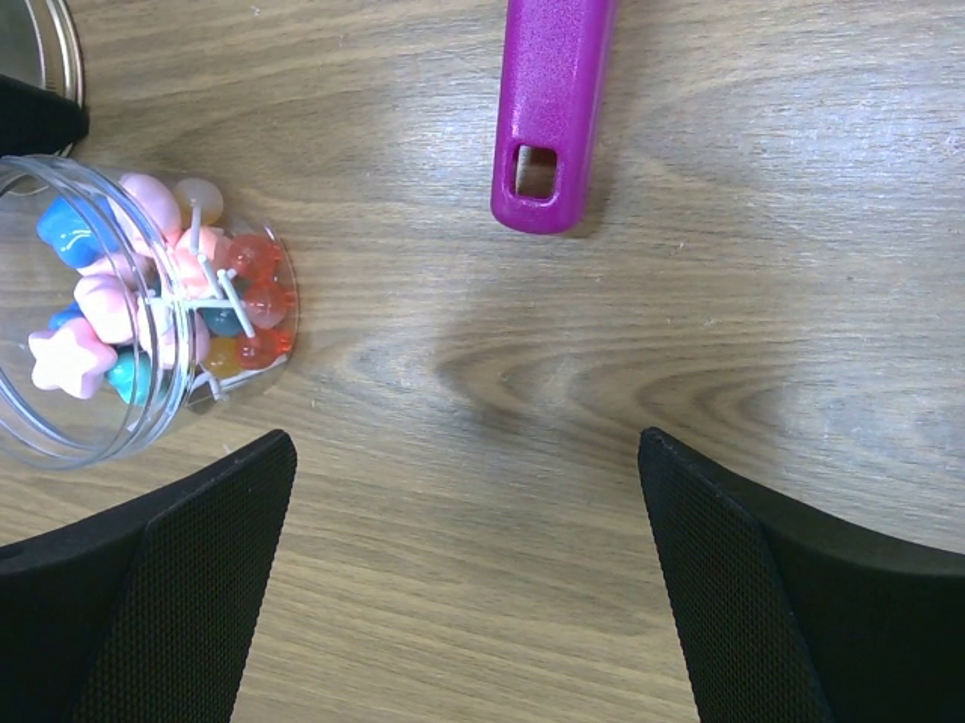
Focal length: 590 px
1. What's the straight-line gap from fingertip to the jar? [millimetres]
80 millimetres.
